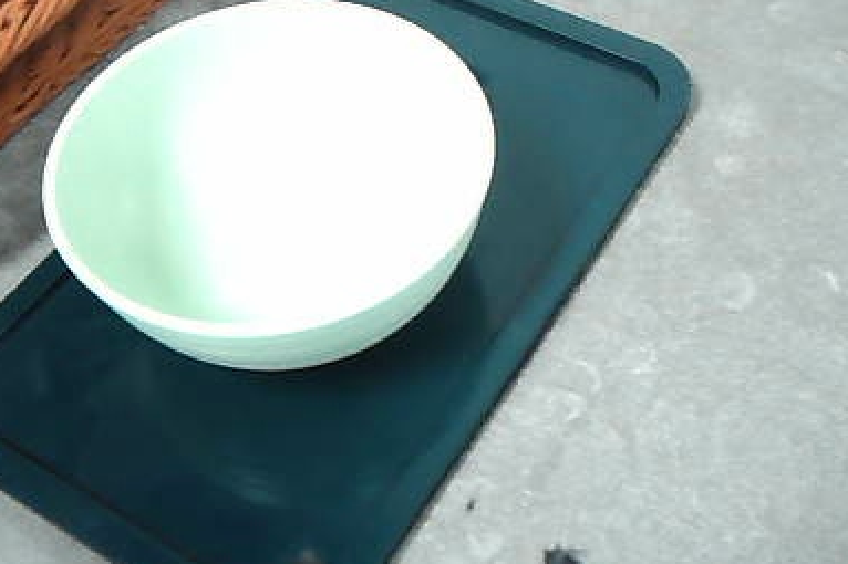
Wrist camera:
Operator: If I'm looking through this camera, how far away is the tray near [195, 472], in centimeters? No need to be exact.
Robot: It's roughly 31 centimeters from the lens.
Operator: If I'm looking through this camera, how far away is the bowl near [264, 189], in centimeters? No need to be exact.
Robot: It's roughly 35 centimeters from the lens.
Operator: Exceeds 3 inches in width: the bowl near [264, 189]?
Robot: yes
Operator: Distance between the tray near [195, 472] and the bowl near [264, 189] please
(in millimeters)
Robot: About 104 millimeters apart.
